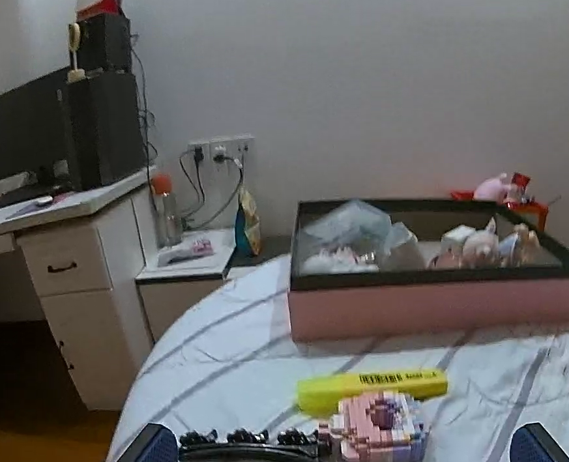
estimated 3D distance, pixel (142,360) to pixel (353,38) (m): 1.31
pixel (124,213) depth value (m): 1.19
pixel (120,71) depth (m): 1.24
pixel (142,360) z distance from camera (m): 1.20
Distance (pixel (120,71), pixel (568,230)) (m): 1.90
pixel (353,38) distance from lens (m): 1.32
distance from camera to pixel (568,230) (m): 1.46
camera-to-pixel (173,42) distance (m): 1.36
